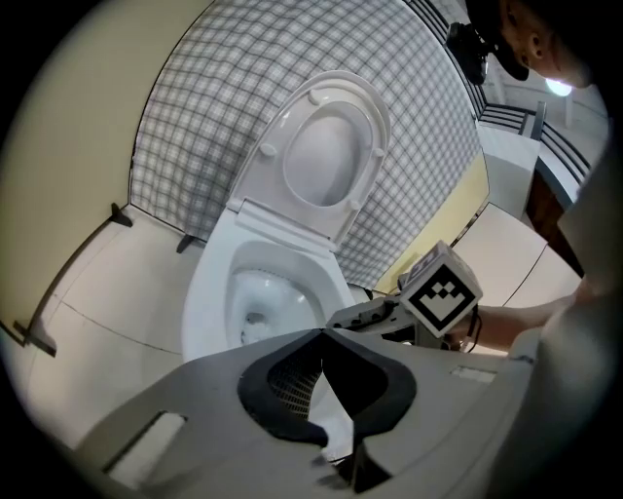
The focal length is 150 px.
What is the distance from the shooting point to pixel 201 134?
42.1 centimetres

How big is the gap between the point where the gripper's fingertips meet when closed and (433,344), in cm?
13.4

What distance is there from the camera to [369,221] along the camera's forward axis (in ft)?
2.815

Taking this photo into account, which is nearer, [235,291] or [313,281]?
[235,291]

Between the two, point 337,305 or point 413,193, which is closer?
point 337,305

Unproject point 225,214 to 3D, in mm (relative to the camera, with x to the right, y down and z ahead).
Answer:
(-215, -87, 326)

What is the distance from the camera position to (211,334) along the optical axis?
0.135 meters

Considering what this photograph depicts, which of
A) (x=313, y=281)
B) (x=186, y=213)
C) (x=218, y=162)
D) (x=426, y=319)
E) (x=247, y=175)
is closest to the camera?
(x=426, y=319)

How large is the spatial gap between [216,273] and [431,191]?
1243mm

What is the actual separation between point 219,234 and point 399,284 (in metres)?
0.336

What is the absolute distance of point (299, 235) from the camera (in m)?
0.431

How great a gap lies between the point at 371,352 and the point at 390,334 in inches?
4.89

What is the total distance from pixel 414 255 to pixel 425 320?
137.8 cm

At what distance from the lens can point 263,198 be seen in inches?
14.71

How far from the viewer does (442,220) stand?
3.397 ft

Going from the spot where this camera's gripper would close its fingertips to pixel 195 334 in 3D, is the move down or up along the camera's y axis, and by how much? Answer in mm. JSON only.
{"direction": "down", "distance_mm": 39}

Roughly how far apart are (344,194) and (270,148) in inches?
10.21

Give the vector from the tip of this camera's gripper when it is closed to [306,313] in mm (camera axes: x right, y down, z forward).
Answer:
(-29, 144, 328)

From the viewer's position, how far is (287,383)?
61mm

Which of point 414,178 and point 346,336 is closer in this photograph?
point 346,336

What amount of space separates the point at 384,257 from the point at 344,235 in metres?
0.776

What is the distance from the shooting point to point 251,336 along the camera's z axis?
433 mm

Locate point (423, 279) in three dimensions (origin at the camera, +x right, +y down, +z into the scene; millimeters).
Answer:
(109, 29, 124)

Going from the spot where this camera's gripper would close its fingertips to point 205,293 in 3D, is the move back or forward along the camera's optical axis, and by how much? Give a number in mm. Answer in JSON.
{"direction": "forward", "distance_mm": 58}

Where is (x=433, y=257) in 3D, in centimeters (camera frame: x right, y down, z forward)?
(12.8, 0.8, 13.1)

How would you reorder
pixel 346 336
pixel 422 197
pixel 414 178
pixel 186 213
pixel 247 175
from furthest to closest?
pixel 422 197 → pixel 414 178 → pixel 186 213 → pixel 247 175 → pixel 346 336

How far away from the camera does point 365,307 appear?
0.208 m
